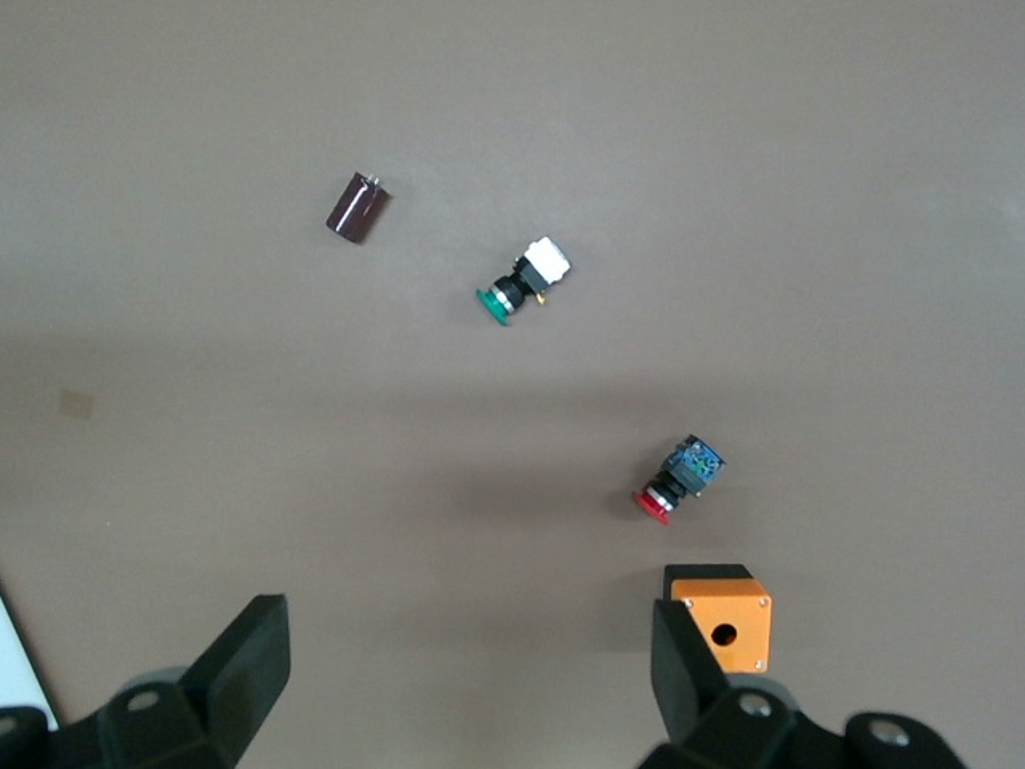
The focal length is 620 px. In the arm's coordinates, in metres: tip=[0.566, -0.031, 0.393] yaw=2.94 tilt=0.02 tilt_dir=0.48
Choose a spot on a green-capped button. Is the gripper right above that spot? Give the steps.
Green-capped button: pixel (522, 285)
Going straight down, the gripper lands at: (507, 396)
Offset right in the picture ≈ 0.015 m
Offset up in the picture ≈ 0.096 m
Picture right, in the arm's axes = (cos(yaw), sin(yaw)) = (cos(2.94), sin(2.94)) = (-0.980, 0.200)
Picture up, in the arm's axes = (-sin(yaw), cos(yaw)) = (-0.200, -0.980)
Move = offset right * picture right + offset up * picture up = 0.015 * (-0.980, 0.200) + 0.096 * (-0.200, -0.980) = (-0.034, -0.091) m
Goal = tip + move = (0.566, -0.031) + (-0.034, -0.091) = (0.532, -0.122) m
Distance to move = sqrt((-0.034)^2 + (-0.091)^2) = 0.097 m
Lined up (within 0.02 m)? 0.097 >= 0.02, so no
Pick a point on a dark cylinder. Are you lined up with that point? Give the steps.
Dark cylinder: pixel (357, 207)
Going straight down, the gripper lands at: (507, 396)
Offset right in the picture ≈ -0.120 m
Offset up in the picture ≈ 0.162 m
Picture right, in the arm's axes = (cos(yaw), sin(yaw)) = (cos(2.94), sin(2.94)) = (-0.980, 0.200)
Picture up, in the arm's axes = (-sin(yaw), cos(yaw)) = (-0.200, -0.980)
Move = offset right * picture right + offset up * picture up = -0.120 * (-0.980, 0.200) + 0.162 * (-0.200, -0.980) = (0.085, -0.183) m
Goal = tip + move = (0.566, -0.031) + (0.085, -0.183) = (0.651, -0.214) m
Distance to move = sqrt(0.085^2 + (-0.183)^2) = 0.202 m
Lined up (within 0.02 m)? 0.202 >= 0.02, so no
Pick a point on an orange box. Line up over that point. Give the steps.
Orange box: pixel (721, 617)
Going straight down, the gripper lands at: (507, 396)
Offset right in the picture ≈ 0.179 m
Offset up in the picture ≈ -0.183 m
Picture right, in the arm's axes = (cos(yaw), sin(yaw)) = (cos(2.94), sin(2.94)) = (-0.980, 0.200)
Picture up, in the arm's axes = (-sin(yaw), cos(yaw)) = (-0.200, -0.980)
Move = offset right * picture right + offset up * picture up = 0.179 * (-0.980, 0.200) + (-0.183) * (-0.200, -0.980) = (-0.139, 0.215) m
Goal = tip + move = (0.566, -0.031) + (-0.139, 0.215) = (0.427, 0.184) m
Distance to move = sqrt((-0.139)^2 + 0.215^2) = 0.256 m
Already lined up (within 0.02 m)? 0.256 >= 0.02, so no
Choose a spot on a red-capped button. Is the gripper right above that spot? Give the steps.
Red-capped button: pixel (676, 479)
Going straight down, the gripper lands at: (507, 396)
Offset right in the picture ≈ 0.147 m
Offset up in the picture ≈ -0.072 m
Picture right, in the arm's axes = (cos(yaw), sin(yaw)) = (cos(2.94), sin(2.94)) = (-0.980, 0.200)
Picture up, in the arm's axes = (-sin(yaw), cos(yaw)) = (-0.200, -0.980)
Move = offset right * picture right + offset up * picture up = 0.147 * (-0.980, 0.200) + (-0.072) * (-0.200, -0.980) = (-0.130, 0.100) m
Goal = tip + move = (0.566, -0.031) + (-0.130, 0.100) = (0.436, 0.069) m
Distance to move = sqrt((-0.130)^2 + 0.100^2) = 0.164 m
Lined up (within 0.02 m)? 0.164 >= 0.02, so no
